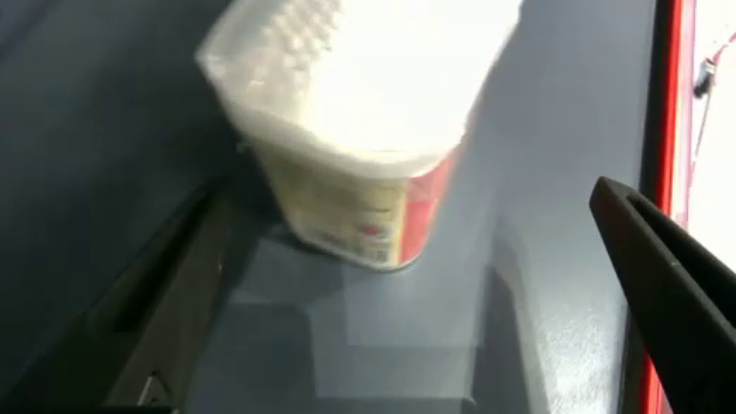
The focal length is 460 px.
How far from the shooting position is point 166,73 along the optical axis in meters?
0.210

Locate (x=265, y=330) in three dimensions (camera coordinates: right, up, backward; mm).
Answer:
(-35, -42, -156)

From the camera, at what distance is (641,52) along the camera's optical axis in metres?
0.190

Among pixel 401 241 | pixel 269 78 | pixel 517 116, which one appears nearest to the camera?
pixel 269 78

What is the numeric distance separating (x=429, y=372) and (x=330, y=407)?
3.3 cm

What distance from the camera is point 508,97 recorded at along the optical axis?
183 millimetres

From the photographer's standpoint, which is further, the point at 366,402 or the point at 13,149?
the point at 13,149

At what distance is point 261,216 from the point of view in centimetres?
17.6

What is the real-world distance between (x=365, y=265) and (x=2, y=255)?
13.8 cm

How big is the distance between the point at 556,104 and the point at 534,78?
0.60 inches

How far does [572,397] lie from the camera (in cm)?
14.4

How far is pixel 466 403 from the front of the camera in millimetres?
139

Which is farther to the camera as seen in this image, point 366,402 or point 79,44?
point 79,44

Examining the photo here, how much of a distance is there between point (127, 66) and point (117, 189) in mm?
64

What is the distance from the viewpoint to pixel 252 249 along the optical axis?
0.170 meters

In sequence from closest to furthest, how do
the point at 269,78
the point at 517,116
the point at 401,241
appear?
the point at 269,78 → the point at 401,241 → the point at 517,116

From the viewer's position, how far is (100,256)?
17.4 cm

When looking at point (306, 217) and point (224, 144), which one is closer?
point (306, 217)

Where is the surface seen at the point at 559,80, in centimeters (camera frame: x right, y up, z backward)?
(7.7, 5.1, -18.4)

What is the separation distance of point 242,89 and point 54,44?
0.565 ft

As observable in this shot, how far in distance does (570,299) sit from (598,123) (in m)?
0.070

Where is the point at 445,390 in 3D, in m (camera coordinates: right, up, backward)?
(0.024, -0.057, -0.141)

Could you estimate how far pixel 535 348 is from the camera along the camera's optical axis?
14.8cm
